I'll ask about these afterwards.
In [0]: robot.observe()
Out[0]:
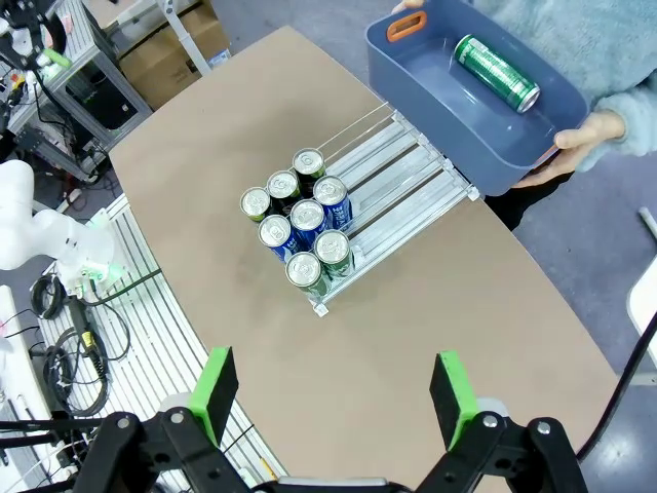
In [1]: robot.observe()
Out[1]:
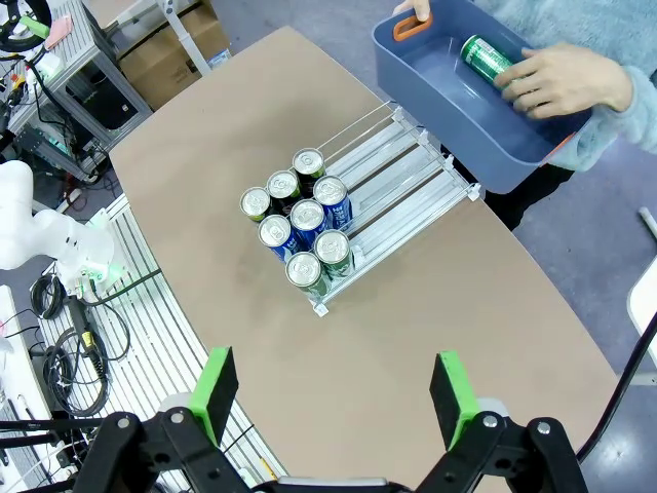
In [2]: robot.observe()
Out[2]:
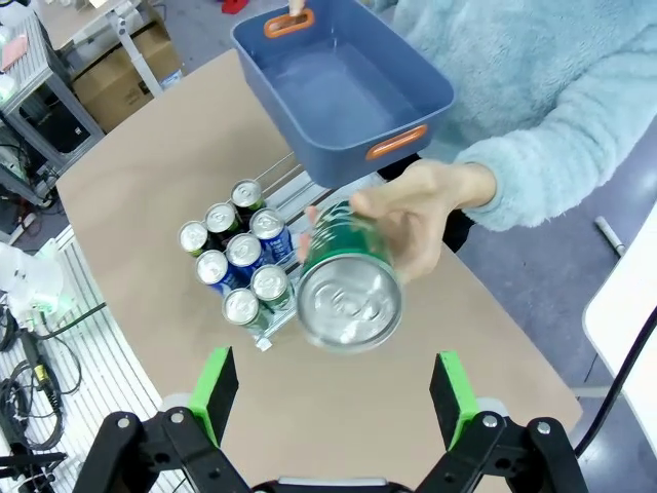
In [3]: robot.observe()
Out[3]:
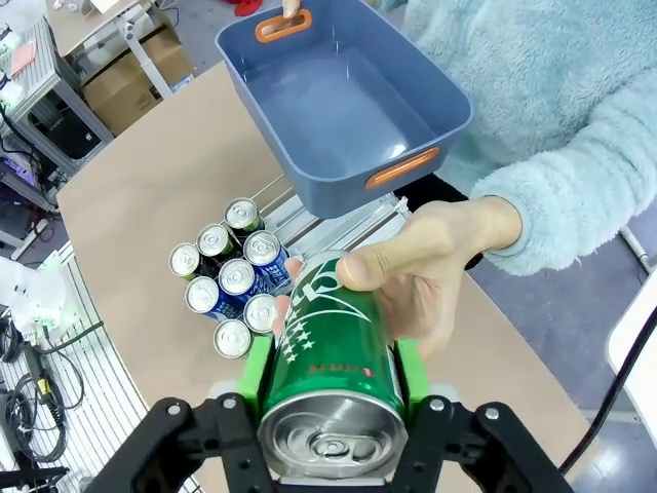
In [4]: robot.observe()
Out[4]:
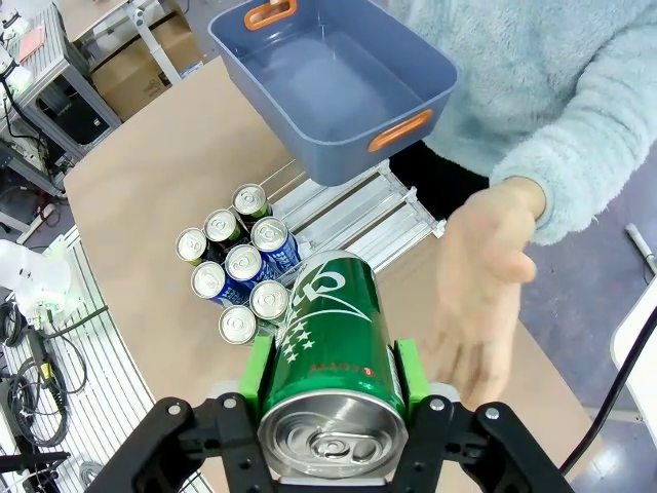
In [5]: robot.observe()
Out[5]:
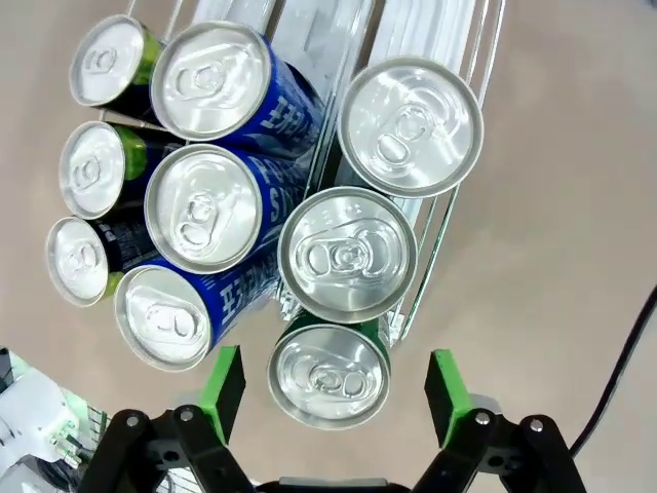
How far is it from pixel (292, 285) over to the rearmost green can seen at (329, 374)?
~4.2 cm
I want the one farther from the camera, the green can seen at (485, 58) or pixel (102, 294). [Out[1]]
pixel (102, 294)
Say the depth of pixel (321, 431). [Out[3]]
~10.0 cm
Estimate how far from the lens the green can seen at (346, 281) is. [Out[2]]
~21.4 cm
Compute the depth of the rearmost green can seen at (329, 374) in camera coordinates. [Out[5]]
~15.0 cm
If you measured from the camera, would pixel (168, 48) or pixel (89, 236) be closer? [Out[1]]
pixel (89, 236)
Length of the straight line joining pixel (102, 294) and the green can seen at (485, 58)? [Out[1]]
~103.0 cm
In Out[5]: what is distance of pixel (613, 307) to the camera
~26.1 cm
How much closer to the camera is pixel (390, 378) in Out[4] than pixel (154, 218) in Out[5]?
3.1 cm
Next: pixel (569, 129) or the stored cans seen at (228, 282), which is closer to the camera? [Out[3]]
pixel (569, 129)
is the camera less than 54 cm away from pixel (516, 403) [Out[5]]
yes
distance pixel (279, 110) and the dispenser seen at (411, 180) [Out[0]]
~34.0 cm
